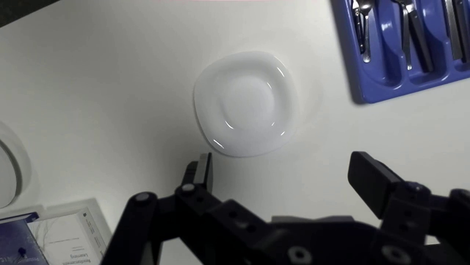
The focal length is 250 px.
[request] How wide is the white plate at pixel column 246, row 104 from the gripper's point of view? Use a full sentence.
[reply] The true width of the white plate at pixel column 246, row 104 is 225 millimeters.
